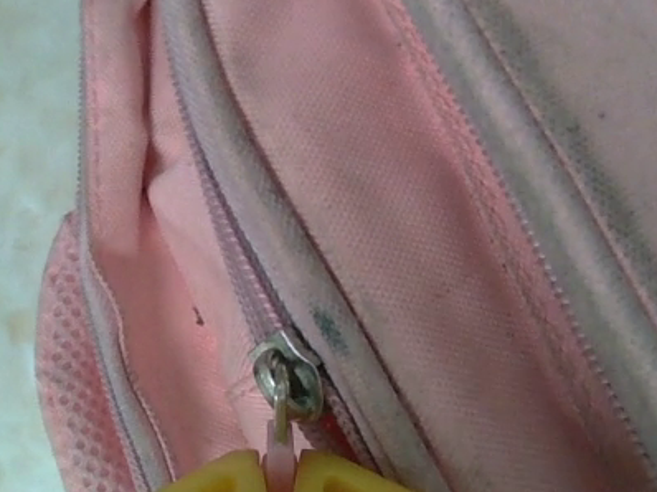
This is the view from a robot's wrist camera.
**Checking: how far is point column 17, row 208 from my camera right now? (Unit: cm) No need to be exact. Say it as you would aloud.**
twenty-three centimetres

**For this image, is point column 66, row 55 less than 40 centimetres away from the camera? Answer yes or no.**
yes

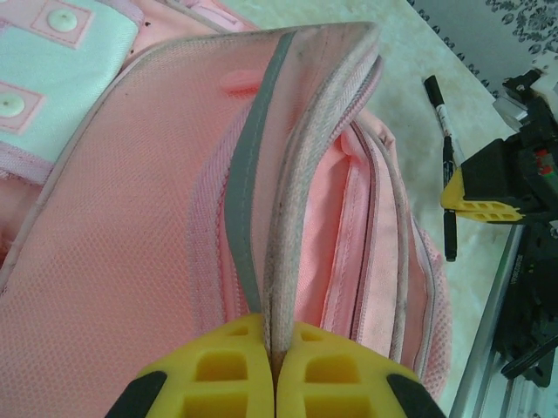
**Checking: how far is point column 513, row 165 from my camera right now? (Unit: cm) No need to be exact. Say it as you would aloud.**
twenty-six centimetres

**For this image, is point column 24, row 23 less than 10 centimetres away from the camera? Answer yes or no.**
no

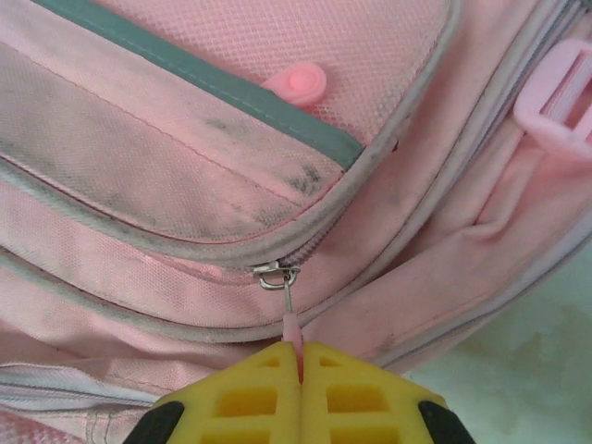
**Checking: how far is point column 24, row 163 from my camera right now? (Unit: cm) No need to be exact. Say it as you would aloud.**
eleven centimetres

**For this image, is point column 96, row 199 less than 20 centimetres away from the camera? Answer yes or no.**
yes

